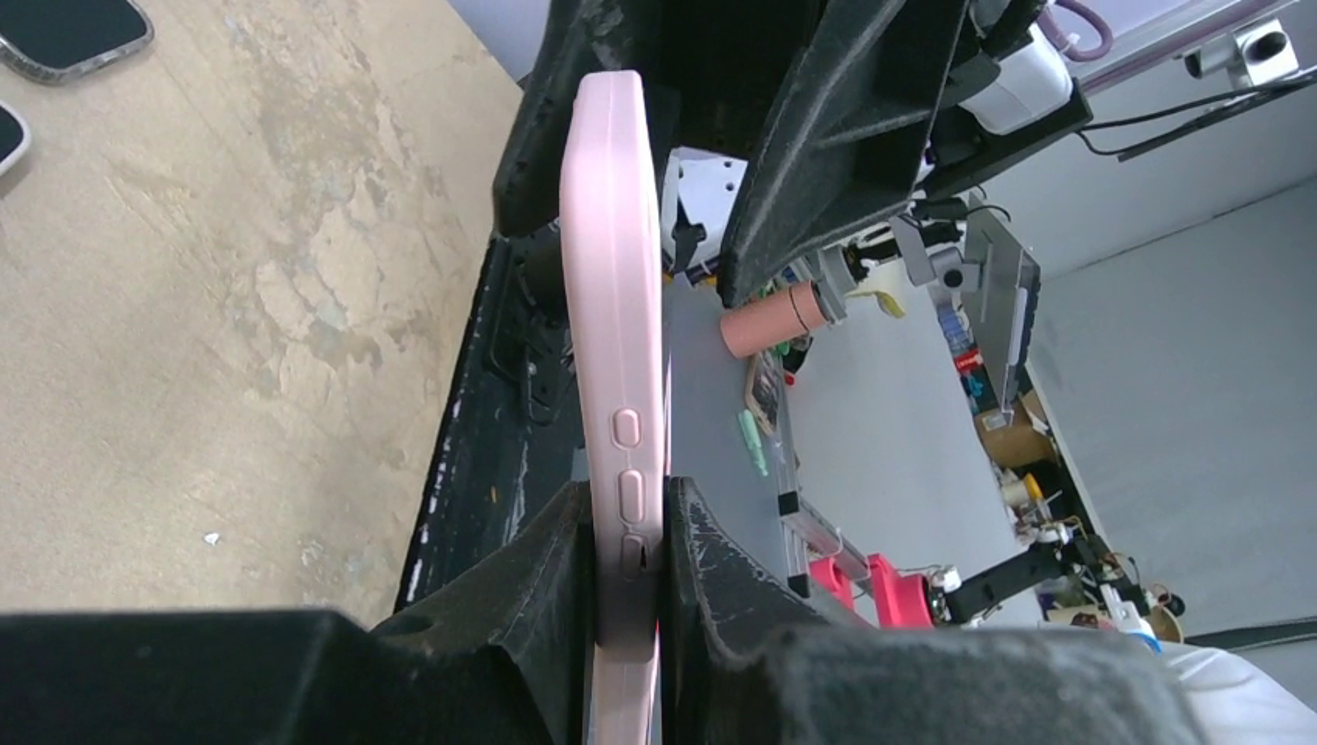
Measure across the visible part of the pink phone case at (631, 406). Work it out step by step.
True size ≈ 1.2 cm
Opposite edges: (581, 410), (663, 405)
Apparent size = √((663 - 581)² + (410 - 405)²) = 82 px
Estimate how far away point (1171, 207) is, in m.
2.863
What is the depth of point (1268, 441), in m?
2.542
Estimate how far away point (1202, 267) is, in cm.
288.8
